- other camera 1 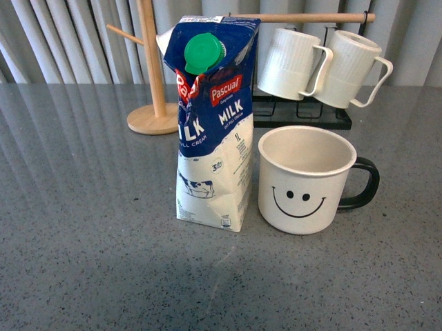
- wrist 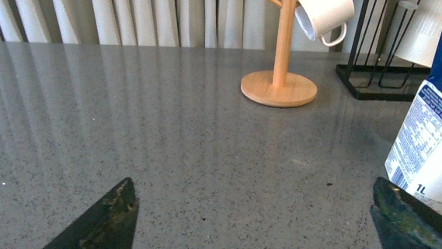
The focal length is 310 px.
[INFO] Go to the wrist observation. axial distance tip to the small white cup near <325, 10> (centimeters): 38.0
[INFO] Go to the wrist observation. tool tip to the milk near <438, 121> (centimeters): 24.6
